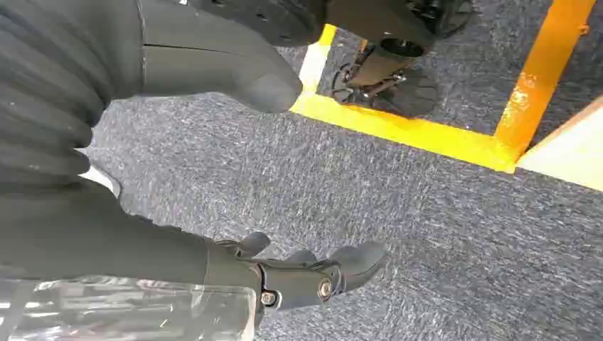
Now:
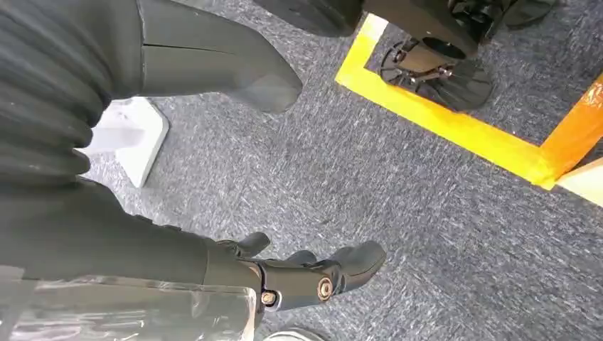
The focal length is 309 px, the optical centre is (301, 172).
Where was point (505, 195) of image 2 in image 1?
[475, 186]
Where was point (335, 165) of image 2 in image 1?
[306, 192]
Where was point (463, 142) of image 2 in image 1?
[424, 145]
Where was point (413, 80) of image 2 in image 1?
[366, 95]
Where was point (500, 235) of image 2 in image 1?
[481, 225]
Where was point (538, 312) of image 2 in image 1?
[535, 292]
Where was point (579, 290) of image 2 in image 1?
[565, 261]
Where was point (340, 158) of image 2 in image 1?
[310, 184]
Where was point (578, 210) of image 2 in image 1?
[542, 186]
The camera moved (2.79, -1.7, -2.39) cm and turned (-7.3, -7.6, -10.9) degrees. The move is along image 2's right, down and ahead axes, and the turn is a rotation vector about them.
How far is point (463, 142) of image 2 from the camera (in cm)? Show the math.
Same point in image 1: (424, 145)
Lens distortion: small
Without the rotation = (424, 145) rotated by (7.3, 7.6, 10.9) degrees = (484, 132)
Shift in x = 484 - 463 = 21 px
Pixels from centre = 484 - 301 = 183 px
Depth = (focal length * move right - pixels from centre * move ahead) / shift = (309 * 2.79 - 183 * (-2.39)) / 21 = (862.11 - (-437.37)) / 21 = 1299.48 / 21 = 61.9 cm
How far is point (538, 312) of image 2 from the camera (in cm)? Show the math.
Same point in image 1: (535, 292)
Lens distortion: small
Without the rotation = (535, 292) rotated by (7.3, 7.6, 10.9) degrees = (565, 307)
Shift in x = 565 - 538 = 27 px
Pixels from centre = 565 - 301 = 264 px
Depth = (focal length * move right - pixels from centre * move ahead) / shift = (309 * 2.79 - 264 * (-2.39)) / 27 = (862.11 - (-630.96)) / 27 = 1493.07 / 27 = 55.3 cm
